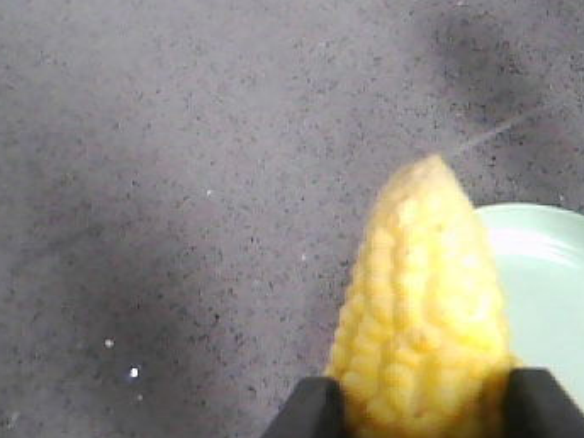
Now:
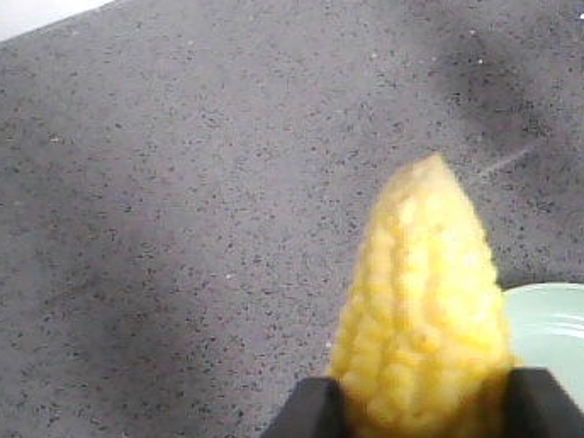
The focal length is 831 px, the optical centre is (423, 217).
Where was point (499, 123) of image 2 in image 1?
[476, 60]
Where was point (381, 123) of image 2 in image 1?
[361, 57]
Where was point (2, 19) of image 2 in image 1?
out of view
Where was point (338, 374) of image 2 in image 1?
on the gripper
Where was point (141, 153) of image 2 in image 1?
[128, 77]
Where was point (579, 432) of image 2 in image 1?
on the gripper
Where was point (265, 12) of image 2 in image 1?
out of view
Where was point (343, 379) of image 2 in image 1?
on the gripper
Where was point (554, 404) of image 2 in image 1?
on the gripper
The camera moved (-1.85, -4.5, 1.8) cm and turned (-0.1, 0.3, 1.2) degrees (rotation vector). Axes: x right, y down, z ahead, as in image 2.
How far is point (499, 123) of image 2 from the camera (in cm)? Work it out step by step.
Match in image 1: (476, 60)
Lens distortion: small
Without the rotation = (476, 60) rotated by (0.1, -0.3, -1.2) degrees = (468, 58)
Shift in y = 58 − 123 = -65 px
Pixels from centre = 58 − 217 = -159 px
Depth = (focal length × move down − pixels from centre × move ahead) / shift = (831 × (-4.5) − (-159) × 1.8) / (-65) = (-3739.5 − (-286.2)) / (-65) = -3453.3 / (-65) = 53.1 cm
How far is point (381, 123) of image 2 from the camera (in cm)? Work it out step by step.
Match in image 1: (361, 57)
Lens distortion: small
Without the rotation = (361, 57) rotated by (0.1, -0.3, -1.2) degrees = (353, 57)
Shift in y = 57 − 123 = -66 px
Pixels from centre = 57 − 217 = -160 px
Depth = (focal length × move down − pixels from centre × move ahead) / shift = (831 × (-4.5) − (-160) × 1.8) / (-66) = (-3739.5 − (-288)) / (-66) = -3451.5 / (-66) = 52.3 cm
